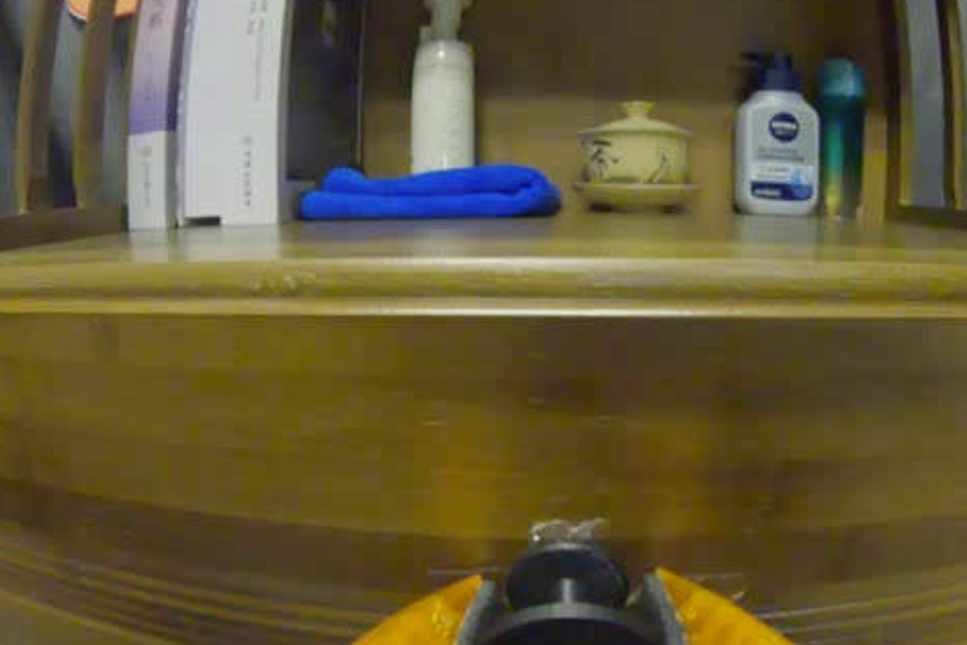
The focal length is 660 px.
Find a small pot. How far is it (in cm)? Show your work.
Pixel: (638, 146)
Edge pixels: (582, 141), (689, 144)
Size in pixels = √((689 - 582)² + (144 - 141)²) = 107 px
Actual size ≈ 6.8 cm
Depth = focal length · actual size / size in pixels = 660 · 6.8 / 107 = 41.9 cm
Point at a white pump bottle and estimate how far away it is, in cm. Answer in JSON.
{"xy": [447, 132], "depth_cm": 42.7}
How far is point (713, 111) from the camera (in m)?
0.465
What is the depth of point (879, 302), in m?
0.143
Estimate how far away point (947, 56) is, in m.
0.362
